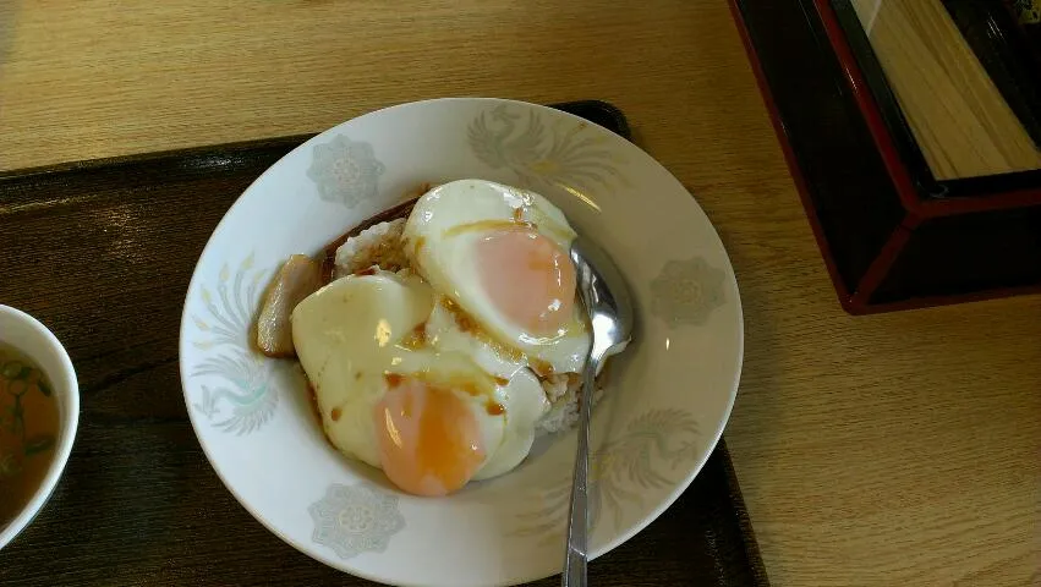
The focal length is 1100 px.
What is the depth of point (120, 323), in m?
0.47
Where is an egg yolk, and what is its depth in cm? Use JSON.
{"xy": [426, 437], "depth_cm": 41.7}
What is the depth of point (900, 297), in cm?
48.7
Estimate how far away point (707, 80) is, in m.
0.57
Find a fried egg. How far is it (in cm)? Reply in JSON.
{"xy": [412, 384], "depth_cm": 42.4}
